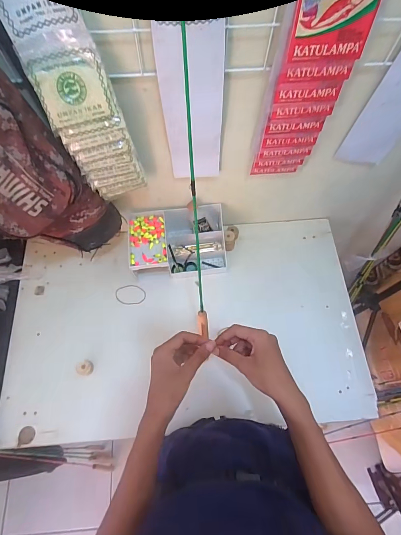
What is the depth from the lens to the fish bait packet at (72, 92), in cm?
41.9
